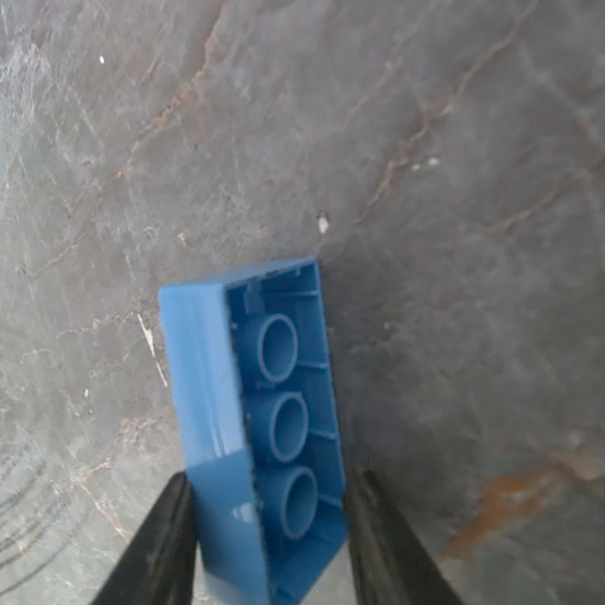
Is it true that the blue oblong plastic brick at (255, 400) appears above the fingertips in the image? Yes.
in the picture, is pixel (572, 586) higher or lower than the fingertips Pixel (572, 586) is lower in the picture.
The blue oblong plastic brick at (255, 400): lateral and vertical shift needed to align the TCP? I'd say 0.2 cm left and 2.6 cm up.
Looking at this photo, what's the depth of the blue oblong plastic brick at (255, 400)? 8.5 cm.
